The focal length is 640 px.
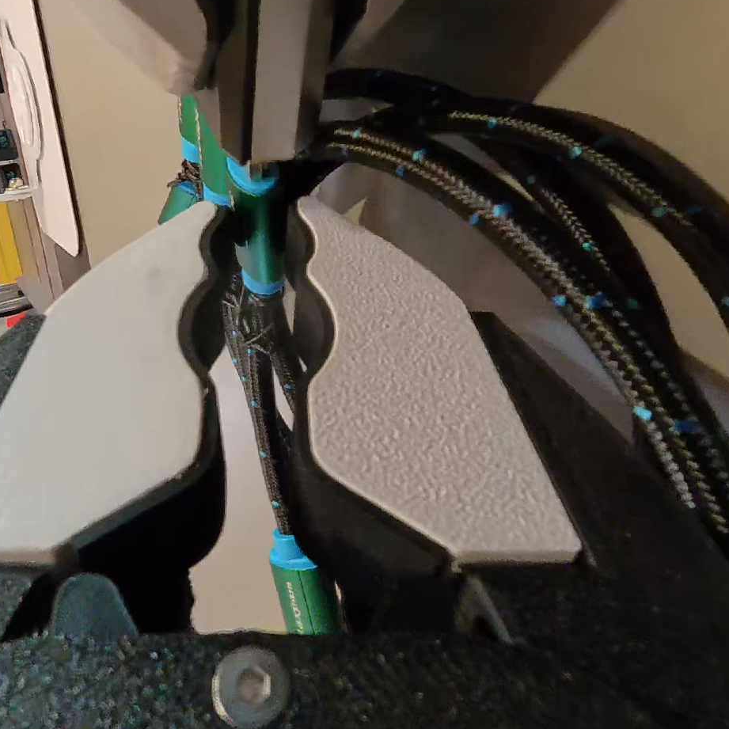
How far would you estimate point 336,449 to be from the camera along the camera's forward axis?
77 millimetres

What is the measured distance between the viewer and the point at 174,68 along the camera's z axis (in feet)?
0.27

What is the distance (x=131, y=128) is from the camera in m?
0.28

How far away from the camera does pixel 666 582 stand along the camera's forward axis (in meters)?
0.07

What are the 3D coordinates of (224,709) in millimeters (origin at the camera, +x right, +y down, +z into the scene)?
(-11, 26, 53)

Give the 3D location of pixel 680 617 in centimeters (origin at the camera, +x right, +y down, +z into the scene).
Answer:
(2.8, 2.2, 6.9)

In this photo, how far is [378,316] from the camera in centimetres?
9.5

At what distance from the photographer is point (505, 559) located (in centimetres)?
7.0

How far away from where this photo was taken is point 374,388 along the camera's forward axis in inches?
3.34

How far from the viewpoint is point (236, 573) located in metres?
0.34

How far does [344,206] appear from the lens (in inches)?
6.52
